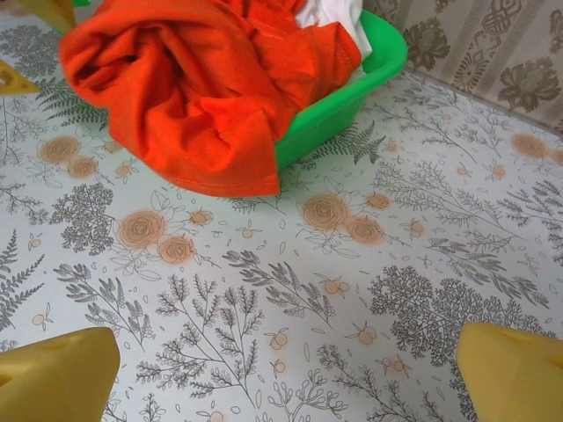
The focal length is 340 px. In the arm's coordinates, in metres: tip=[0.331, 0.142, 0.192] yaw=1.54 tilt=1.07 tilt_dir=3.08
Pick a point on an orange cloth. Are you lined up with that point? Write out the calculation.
Orange cloth: pixel (202, 83)
Spot straight below the gripper: (274, 413)
Gap right in the picture ≈ -0.058 m
Gap up in the picture ≈ 0.211 m
Picture right, in the arm's axes = (cos(yaw), sin(yaw)) = (cos(1.54), sin(1.54)) = (0.031, 1.000)
Picture up, in the arm's axes = (-sin(yaw), cos(yaw)) = (-1.000, 0.031)
Move = gap right * picture right + gap up * picture up = -0.058 * (0.031, 1.000) + 0.211 * (-1.000, 0.031) = (-0.213, -0.051) m
New position = tip + move = (0.331, 0.142) + (-0.213, -0.051) = (0.118, 0.091) m
Distance to move = sqrt((-0.213)^2 + (-0.051)^2) = 0.219 m
Lined up (within 0.02 m)? 0.219 >= 0.02, so no
